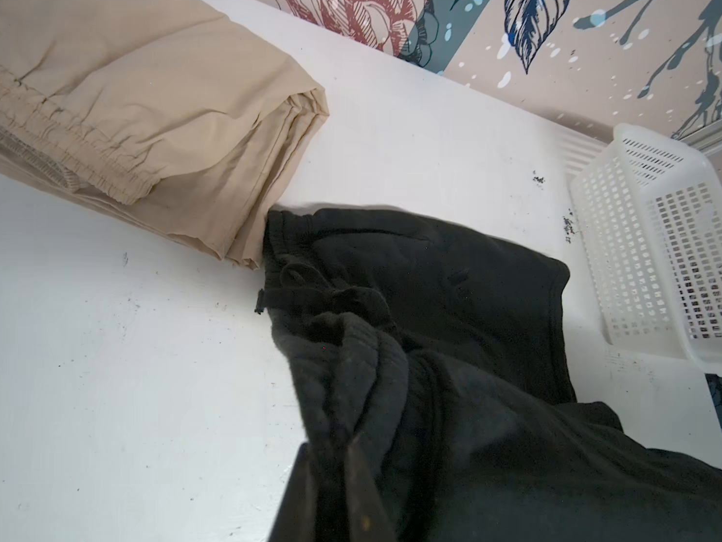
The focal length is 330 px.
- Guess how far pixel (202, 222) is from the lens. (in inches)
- 12.0 inches
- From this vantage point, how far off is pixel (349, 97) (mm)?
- 467 millimeters
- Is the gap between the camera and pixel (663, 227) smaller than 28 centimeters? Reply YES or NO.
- NO
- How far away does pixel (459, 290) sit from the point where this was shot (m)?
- 0.444 meters
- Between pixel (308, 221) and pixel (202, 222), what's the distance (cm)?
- 11.1 centimeters
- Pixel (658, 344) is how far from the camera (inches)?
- 19.0 inches
